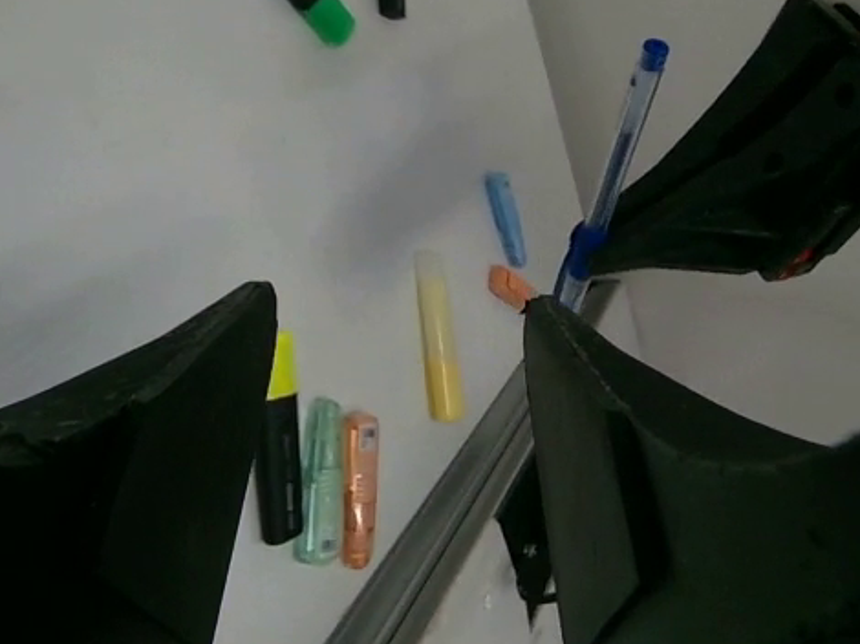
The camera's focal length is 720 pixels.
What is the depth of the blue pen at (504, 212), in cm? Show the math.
Physical size: about 8.3 cm
Endpoints: (495, 173), (518, 265)
Size in pixels = sqrt((518 - 495)^2 + (265 - 173)^2) = 95 px
Distance = focal length * physical size / size in pixels = 720 * 8.3 / 95 = 62.9 cm
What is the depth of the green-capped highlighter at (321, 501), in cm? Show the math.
Physical size: about 8.4 cm
Endpoints: (315, 564), (331, 400)
Size in pixels = sqrt((331 - 315)^2 + (564 - 400)^2) = 165 px
Distance = focal length * physical size / size in pixels = 720 * 8.4 / 165 = 36.7 cm
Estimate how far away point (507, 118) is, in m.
0.662
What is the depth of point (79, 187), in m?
0.299
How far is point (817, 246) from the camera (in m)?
0.294
